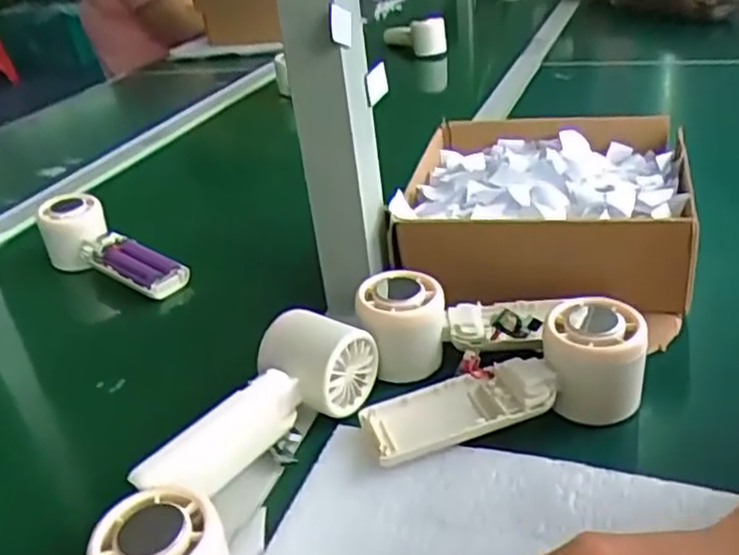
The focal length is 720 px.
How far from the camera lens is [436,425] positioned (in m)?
0.41

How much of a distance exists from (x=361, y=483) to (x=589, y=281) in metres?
0.22

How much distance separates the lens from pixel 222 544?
328 millimetres

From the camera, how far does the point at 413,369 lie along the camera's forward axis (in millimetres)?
460

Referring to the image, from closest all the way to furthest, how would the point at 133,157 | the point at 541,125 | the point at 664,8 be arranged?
the point at 541,125 < the point at 133,157 < the point at 664,8

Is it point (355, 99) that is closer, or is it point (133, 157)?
point (355, 99)

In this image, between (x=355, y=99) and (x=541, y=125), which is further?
(x=541, y=125)

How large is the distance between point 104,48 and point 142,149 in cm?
92.7

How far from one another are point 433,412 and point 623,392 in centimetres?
10.6

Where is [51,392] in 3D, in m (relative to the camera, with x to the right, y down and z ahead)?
(-0.359, 0.130, 0.811)

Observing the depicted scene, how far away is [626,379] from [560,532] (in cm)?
9.6

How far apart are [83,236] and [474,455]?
425mm

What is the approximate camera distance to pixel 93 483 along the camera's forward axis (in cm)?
84.7

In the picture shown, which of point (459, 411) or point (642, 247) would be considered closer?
point (459, 411)

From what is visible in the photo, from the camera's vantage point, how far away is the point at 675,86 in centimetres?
104.0

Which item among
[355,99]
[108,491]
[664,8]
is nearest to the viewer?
[355,99]

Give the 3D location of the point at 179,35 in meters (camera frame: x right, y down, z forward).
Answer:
(-0.426, -0.544, 1.613)

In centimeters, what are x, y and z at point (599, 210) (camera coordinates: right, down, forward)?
(15.7, -4.6, 49.1)

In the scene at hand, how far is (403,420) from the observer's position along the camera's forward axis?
410 millimetres

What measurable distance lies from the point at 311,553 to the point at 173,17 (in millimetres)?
1472

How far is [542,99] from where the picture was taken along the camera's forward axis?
1.10 meters

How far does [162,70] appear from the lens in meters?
1.42

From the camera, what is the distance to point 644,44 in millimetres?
1406
